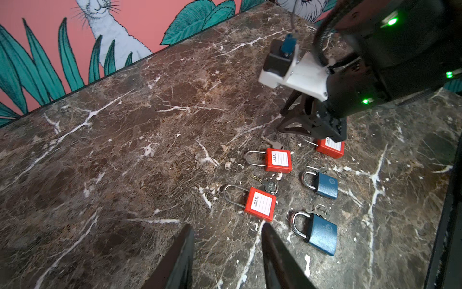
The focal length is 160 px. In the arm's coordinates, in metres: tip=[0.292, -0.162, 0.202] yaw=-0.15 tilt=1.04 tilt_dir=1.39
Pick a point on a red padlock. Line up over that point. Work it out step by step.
Red padlock: at (278, 160)
Going straight down, the gripper lands at: (219, 244)
Offset right in the image: about 0.109 m
Offset up in the image: about 0.125 m
Image right, in the arm's axes = (cos(yaw), sin(yaw)) = (cos(-0.15), sin(-0.15)) = (0.989, -0.149)
Image up, in the arm's axes = (-sin(yaw), cos(yaw)) = (0.149, 0.989)
Move = offset right * image right + offset up * image up = 0.109 * (0.989, -0.149) + 0.125 * (0.149, 0.989) = (0.126, 0.107) m
Goal = tip + move = (0.292, -0.162) + (0.126, 0.107) = (0.418, -0.055) m
Distance to move = sqrt(0.126^2 + 0.107^2) = 0.165 m
Lined up before the move (within 0.02 m)? 0.165 >= 0.02, so no
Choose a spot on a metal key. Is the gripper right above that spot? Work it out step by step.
Metal key: at (270, 185)
Going straight down, the gripper lands at: (219, 244)
Offset right in the image: about 0.093 m
Offset up in the image: about 0.087 m
Image right, in the arm's axes = (cos(yaw), sin(yaw)) = (cos(-0.15), sin(-0.15)) = (0.989, -0.149)
Image up, in the arm's axes = (-sin(yaw), cos(yaw)) = (0.149, 0.989)
Move = offset right * image right + offset up * image up = 0.093 * (0.989, -0.149) + 0.087 * (0.149, 0.989) = (0.105, 0.072) m
Goal = tip + move = (0.292, -0.162) + (0.105, 0.072) = (0.397, -0.090) m
Distance to move = sqrt(0.105^2 + 0.072^2) = 0.127 m
Lined up (within 0.02 m)? 0.127 >= 0.02, so no
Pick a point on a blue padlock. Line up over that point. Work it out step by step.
Blue padlock: at (320, 236)
Going straight down, the gripper lands at: (219, 244)
Offset right in the image: about 0.156 m
Offset up in the image: about 0.007 m
Image right, in the arm's axes = (cos(yaw), sin(yaw)) = (cos(-0.15), sin(-0.15)) = (0.989, -0.149)
Image up, in the arm's axes = (-sin(yaw), cos(yaw)) = (0.149, 0.989)
Move = offset right * image right + offset up * image up = 0.156 * (0.989, -0.149) + 0.007 * (0.149, 0.989) = (0.155, -0.016) m
Goal = tip + move = (0.292, -0.162) + (0.155, -0.016) = (0.447, -0.178) m
Distance to move = sqrt(0.155^2 + (-0.016)^2) = 0.156 m
Lined up before the move (within 0.02 m)? 0.156 >= 0.02, so no
